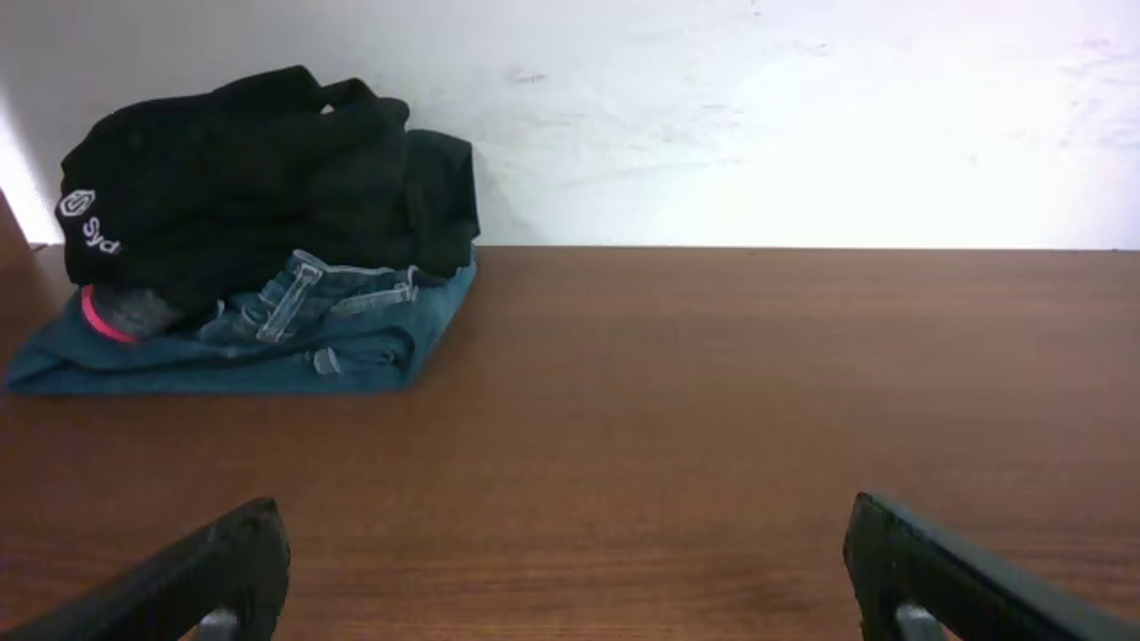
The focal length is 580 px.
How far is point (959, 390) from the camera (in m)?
0.411
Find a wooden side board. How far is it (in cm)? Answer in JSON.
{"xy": [631, 446], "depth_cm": 36.0}
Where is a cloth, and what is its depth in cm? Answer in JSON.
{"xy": [246, 171], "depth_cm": 36.6}
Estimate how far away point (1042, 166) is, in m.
0.586
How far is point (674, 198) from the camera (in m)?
0.601
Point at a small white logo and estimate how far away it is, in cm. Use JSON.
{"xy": [77, 202], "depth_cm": 35.4}
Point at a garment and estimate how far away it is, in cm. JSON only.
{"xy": [339, 328], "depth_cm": 39.4}
